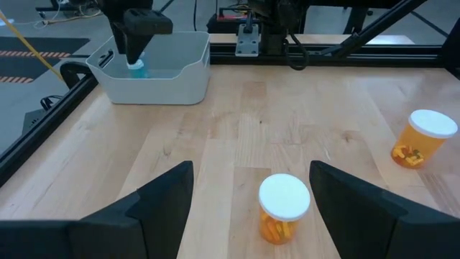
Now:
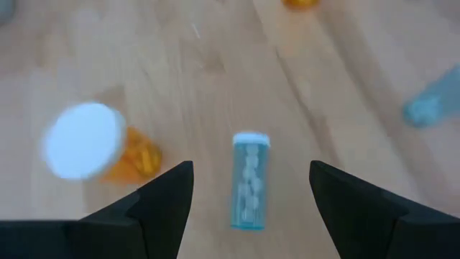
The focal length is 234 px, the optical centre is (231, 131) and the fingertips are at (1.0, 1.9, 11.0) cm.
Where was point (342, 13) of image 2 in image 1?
[440, 177]
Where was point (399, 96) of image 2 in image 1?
out of view
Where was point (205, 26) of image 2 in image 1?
[335, 154]
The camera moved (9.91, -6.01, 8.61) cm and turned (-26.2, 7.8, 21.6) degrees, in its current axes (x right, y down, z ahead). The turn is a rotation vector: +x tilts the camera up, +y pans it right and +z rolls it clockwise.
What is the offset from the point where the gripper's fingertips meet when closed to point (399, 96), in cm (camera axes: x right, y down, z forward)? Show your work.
In image 1: out of view, so can't triangulate
Estimated depth ≈ 17.6 cm
Right of the camera ≈ 12.8 cm
Down from the camera ≈ -2.7 cm
Offset = (right, down, depth) - fingertips = (12.8, -2.7, 17.6) - (1.0, 1.9, 11.0) = (11.8, -4.6, 6.6) cm
If I closed now, would that point be between the fingertips? no
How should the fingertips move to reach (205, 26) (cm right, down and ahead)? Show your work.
In image 1: (335, 154)
Lens distortion: small
With the camera's turn undone = (335, 154) rotated by (26.2, -7.8, -21.6) degrees = (287, 10)
Parallax in x = 287 - 205 = 82 px
Pixels from centre = 287 - 231 = 56 px
Depth = (focal length × move right - pixels from centre × move ahead) / parallax = (234 × 9.91 - 56 × 8.61) / 82 = (2318.94 - 482.16) / 82 = 1836.78 / 82 = 22.4 cm
Right of the camera = (x - centre x) × depth / focal length = (205 - 231) × 22.4 / 234 = -2.5 cm
Down from the camera = (y - centre y) × depth / focal length = (26 - 131) × 22.4 / 234 = -10.1 cm
Offset = (right, down, depth) - fingertips = (-2.5, -10.1, 22.4) - (1.0, 1.9, 11.0) = (-3.5, -12.0, 11.4) cm
If I closed now, would that point be between the fingertips? no
